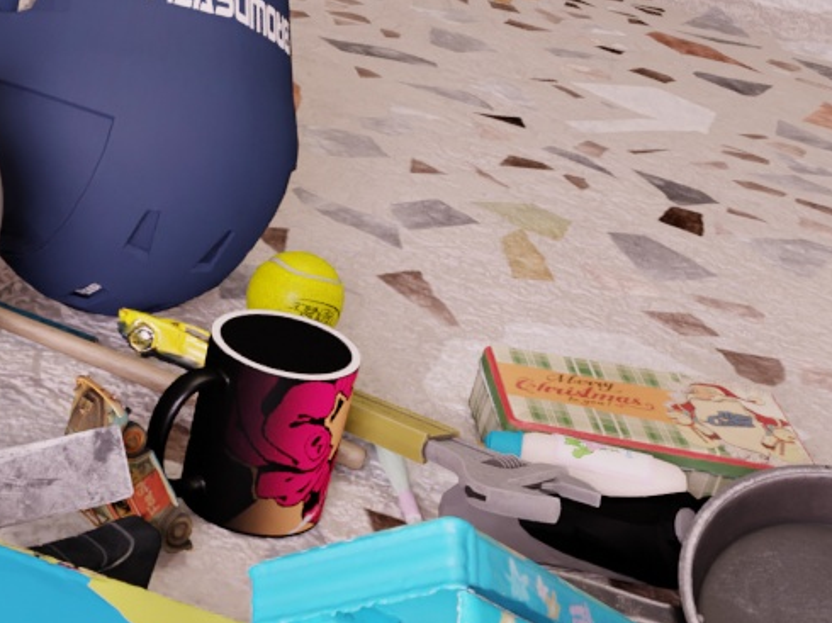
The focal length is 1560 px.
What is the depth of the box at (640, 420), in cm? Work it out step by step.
Opposite edges: (470, 392), (810, 457)
Physical size ≈ 22.2 cm
Size in pixels = sqrt((810 - 470)^2 + (457 - 392)^2) = 346 px
Depth = focal length * physical size / size in pixels = 1560 * 22.2 / 346 = 100.1 cm
